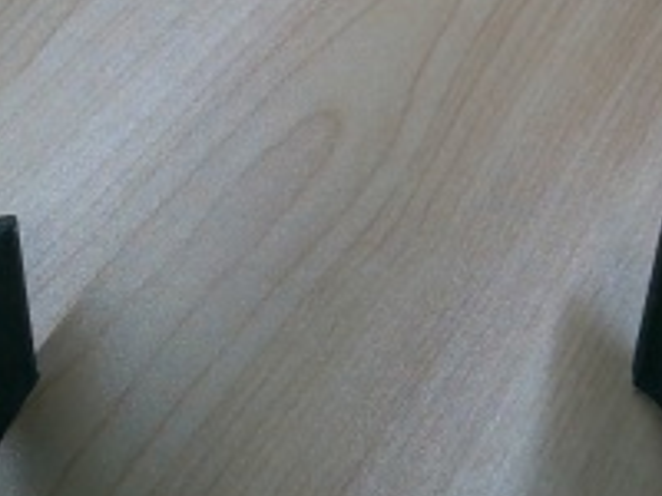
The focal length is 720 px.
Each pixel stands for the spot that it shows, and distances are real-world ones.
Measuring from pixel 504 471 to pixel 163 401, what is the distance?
4.6cm

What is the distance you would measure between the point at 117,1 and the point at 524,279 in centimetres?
8.3

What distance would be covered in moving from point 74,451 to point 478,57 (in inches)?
3.47

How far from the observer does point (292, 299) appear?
0.103 meters

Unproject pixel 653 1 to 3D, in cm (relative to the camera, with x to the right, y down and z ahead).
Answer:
(5.6, -4.3, 12.9)

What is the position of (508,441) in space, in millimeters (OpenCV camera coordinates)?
(23, 26, 98)

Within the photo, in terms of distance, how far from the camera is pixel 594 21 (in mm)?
127

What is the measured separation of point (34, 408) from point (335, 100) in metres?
0.065

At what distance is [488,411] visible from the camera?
9.9 cm

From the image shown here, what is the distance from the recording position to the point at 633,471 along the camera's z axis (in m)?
0.097

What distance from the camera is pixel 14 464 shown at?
0.092 m

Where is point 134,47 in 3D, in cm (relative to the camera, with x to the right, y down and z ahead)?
(-3.4, -3.4, 11.9)

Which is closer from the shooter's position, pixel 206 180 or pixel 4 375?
pixel 4 375

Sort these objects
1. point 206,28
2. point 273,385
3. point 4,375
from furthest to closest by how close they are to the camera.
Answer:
1. point 206,28
2. point 273,385
3. point 4,375

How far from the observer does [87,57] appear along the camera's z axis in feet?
0.385

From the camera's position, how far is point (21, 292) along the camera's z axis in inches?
3.25

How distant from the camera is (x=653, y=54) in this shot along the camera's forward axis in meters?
0.125

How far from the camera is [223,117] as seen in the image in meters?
0.115

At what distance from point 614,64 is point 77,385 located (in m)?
0.100

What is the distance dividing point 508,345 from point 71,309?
2.45 inches

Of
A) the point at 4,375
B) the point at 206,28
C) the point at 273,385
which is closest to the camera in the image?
the point at 4,375

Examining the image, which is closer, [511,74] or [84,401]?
[84,401]

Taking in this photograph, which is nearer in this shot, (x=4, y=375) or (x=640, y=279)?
(x=4, y=375)
